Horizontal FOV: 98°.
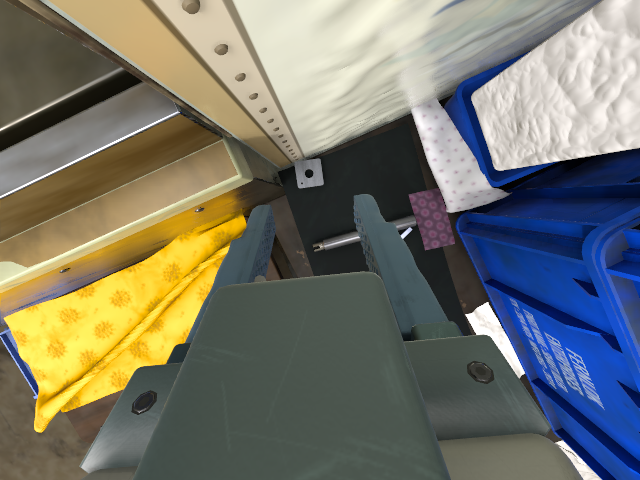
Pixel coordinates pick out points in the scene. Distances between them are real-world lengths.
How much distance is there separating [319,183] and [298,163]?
4.0 centimetres

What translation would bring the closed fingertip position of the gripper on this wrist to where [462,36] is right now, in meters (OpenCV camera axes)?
(0.102, -0.124, 0.025)

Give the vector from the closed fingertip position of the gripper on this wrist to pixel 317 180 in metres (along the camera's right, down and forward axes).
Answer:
(0.000, -0.067, 0.227)

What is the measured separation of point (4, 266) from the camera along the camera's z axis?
0.698ft

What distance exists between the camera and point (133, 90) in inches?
5.36

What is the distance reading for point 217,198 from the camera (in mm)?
264

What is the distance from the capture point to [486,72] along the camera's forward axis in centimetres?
32.2

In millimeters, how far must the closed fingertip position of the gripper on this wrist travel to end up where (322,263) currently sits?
255

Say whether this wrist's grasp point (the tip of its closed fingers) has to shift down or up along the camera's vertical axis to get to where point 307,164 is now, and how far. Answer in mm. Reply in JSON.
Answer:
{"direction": "up", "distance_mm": 89}

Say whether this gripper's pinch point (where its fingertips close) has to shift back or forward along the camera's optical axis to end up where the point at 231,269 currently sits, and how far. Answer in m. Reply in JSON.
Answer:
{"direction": "back", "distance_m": 0.058}

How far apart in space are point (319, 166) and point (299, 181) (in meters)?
0.035

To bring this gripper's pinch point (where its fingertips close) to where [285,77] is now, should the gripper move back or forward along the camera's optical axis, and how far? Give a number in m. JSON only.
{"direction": "back", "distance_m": 0.024}

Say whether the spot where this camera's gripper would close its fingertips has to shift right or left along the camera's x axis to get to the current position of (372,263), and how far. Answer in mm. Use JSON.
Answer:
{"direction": "right", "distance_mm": 26}

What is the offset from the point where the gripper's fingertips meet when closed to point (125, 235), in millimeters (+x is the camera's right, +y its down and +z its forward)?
(-157, 13, 63)

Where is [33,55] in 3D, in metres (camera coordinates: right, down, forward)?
(-0.149, -0.096, 0.146)

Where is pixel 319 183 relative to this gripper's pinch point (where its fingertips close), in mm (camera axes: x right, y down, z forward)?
(3, -63, 227)

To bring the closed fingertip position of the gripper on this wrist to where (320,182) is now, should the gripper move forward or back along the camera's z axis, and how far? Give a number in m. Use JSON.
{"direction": "forward", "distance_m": 0.227}

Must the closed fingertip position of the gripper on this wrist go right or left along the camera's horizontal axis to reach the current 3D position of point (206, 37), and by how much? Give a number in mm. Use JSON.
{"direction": "left", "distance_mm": 35}

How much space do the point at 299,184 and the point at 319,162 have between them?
4.1cm

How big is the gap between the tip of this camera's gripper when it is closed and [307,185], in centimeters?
23.6
